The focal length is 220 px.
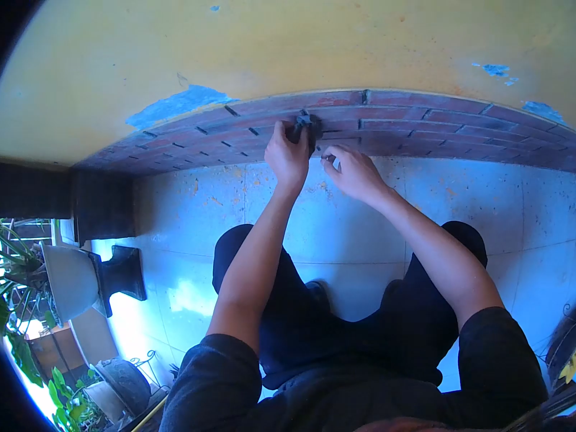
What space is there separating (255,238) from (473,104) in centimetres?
47.8

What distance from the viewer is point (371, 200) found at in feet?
1.219

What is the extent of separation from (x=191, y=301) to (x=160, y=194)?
538 mm

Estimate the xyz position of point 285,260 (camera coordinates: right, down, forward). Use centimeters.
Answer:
(-0.7, 10.4, 51.0)

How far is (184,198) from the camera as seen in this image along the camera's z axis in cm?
93.3

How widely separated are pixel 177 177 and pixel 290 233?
0.602 meters

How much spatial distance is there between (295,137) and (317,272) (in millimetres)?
516

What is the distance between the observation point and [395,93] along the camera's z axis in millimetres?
296

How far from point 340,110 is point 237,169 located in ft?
1.846

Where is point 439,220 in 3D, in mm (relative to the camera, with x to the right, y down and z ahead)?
(529, 21, 646)

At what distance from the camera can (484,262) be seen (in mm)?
333

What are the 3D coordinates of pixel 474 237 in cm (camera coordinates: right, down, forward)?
(38.9, 4.9, 34.1)

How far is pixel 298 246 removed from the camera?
80.5 centimetres

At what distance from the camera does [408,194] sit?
0.689 metres

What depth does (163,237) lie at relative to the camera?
97.5 cm

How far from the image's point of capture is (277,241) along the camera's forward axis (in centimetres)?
40.2

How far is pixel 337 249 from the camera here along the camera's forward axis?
2.446 feet
